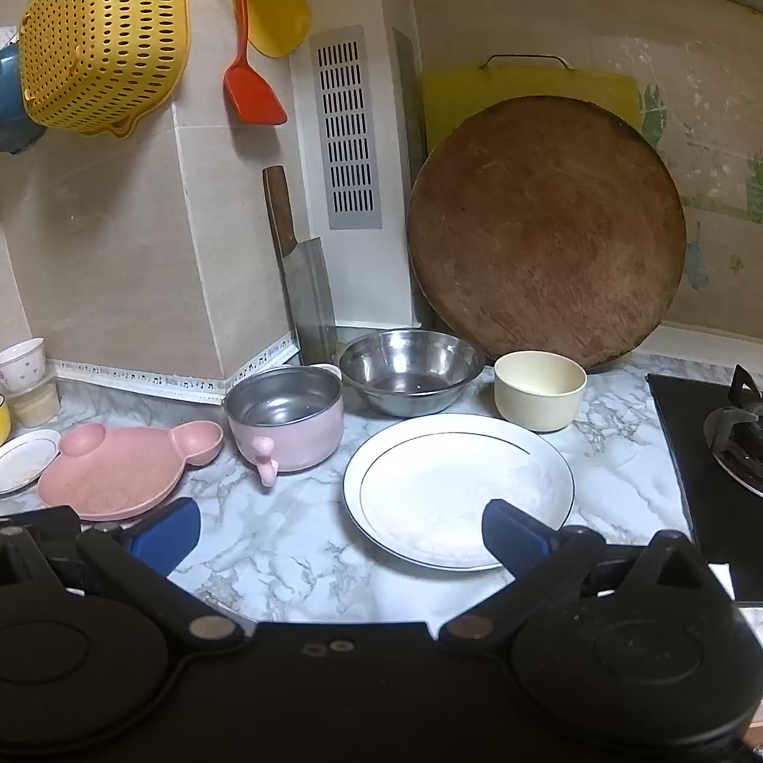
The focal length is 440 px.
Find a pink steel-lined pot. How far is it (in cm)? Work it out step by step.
Location: (288, 433)
Endpoints: (235, 440), (342, 401)
Size in the image = √((342 - 235)² + (440 - 401)²) = 114 px
True size ≈ 11.2 cm
Distance from the camera = focal length × true size / size in the image = 440 × 11.2 / 114 = 43.2 cm
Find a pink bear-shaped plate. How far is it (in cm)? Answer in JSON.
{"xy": [112, 475], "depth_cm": 45.8}
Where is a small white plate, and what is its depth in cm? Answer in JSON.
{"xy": [24, 456], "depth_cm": 51.9}
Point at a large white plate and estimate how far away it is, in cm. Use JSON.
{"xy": [418, 486], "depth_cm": 40.2}
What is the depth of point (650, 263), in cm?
44.1
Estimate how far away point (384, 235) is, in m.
0.57
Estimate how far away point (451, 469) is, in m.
0.41
